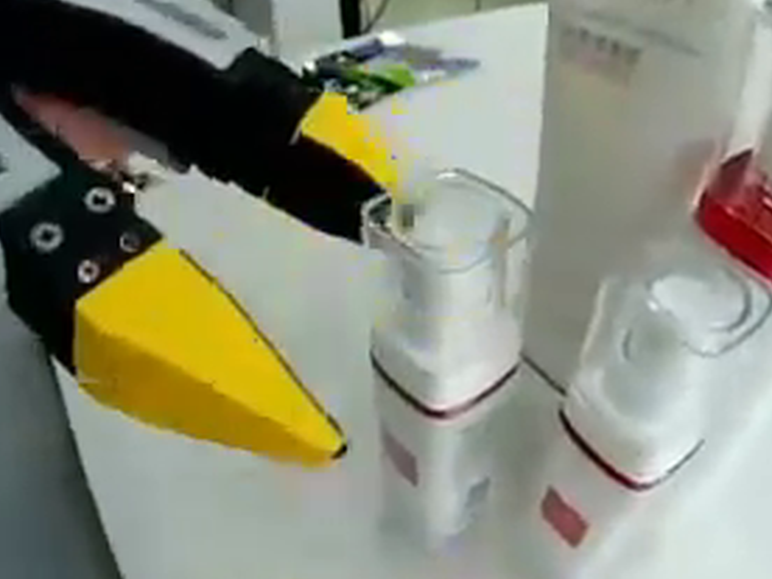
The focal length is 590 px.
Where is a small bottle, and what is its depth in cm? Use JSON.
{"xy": [432, 272], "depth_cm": 10.8}
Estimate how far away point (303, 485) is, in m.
0.205
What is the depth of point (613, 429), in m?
0.108
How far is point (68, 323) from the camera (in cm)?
8.3
